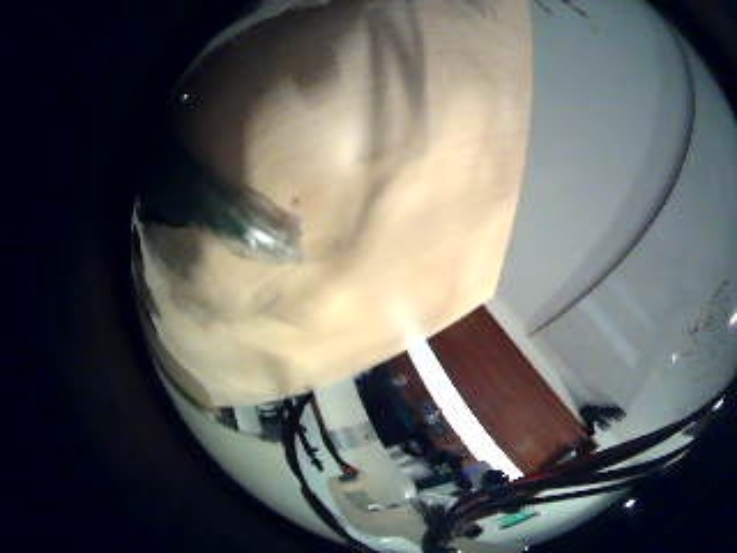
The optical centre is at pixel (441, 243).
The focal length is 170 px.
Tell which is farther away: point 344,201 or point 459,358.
point 459,358
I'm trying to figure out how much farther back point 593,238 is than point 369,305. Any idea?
36.2cm
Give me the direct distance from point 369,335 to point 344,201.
13.4cm
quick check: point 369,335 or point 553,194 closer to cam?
point 369,335
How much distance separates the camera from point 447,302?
18.5cm
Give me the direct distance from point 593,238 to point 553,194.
21.1cm
